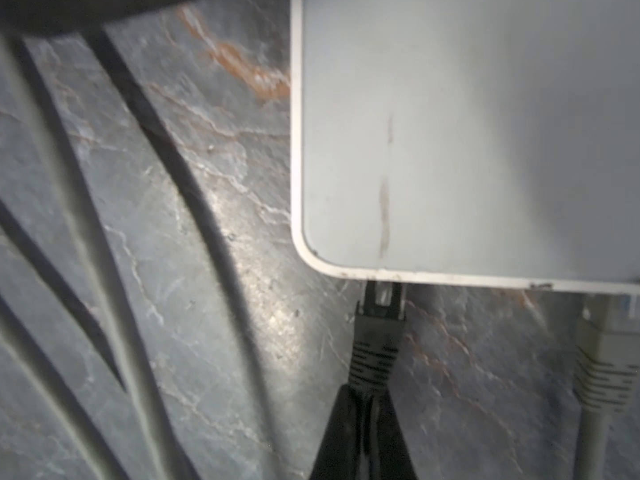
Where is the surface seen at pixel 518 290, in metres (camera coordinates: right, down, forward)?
(0.059, 0.014, 0.082)

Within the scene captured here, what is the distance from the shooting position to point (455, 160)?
0.219 feet

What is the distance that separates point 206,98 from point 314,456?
113 mm

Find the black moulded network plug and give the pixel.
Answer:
(377, 344)

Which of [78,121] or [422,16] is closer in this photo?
[422,16]

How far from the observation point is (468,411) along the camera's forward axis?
9.2cm

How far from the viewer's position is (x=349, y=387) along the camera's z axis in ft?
0.289

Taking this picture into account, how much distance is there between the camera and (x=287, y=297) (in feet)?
0.319

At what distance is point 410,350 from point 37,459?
14.5 centimetres

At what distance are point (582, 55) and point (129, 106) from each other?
12.1cm

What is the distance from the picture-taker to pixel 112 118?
98 millimetres

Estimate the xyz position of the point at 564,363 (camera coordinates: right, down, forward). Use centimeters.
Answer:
(7.4, 3.5, 8.3)

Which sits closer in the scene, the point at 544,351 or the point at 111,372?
the point at 544,351

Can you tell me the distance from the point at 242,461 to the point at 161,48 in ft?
0.417

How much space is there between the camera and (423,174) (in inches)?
2.70

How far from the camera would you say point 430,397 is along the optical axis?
94 millimetres

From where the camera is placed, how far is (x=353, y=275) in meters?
0.075

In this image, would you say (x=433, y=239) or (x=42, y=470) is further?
(x=42, y=470)
